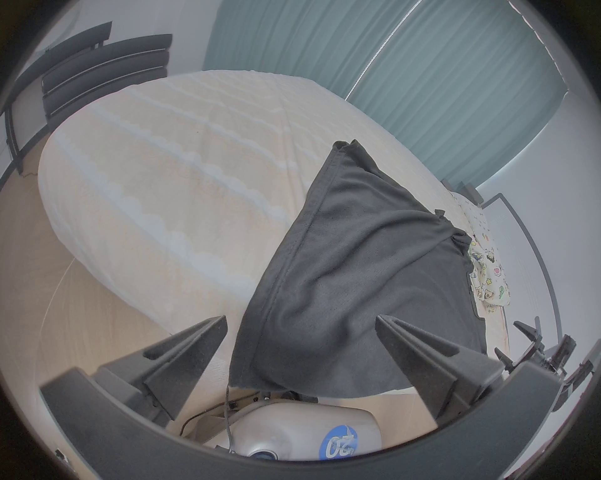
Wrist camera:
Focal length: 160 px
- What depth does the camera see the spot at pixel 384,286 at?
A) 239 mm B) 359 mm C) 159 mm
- C
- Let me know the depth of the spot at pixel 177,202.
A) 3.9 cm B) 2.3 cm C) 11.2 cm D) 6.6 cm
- C
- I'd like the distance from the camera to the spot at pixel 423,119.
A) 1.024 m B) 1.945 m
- A
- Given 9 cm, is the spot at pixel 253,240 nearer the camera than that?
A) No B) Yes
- A
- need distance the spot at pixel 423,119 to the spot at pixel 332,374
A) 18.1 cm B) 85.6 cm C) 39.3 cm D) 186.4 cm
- D
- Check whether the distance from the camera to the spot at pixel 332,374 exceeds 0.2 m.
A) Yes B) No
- B
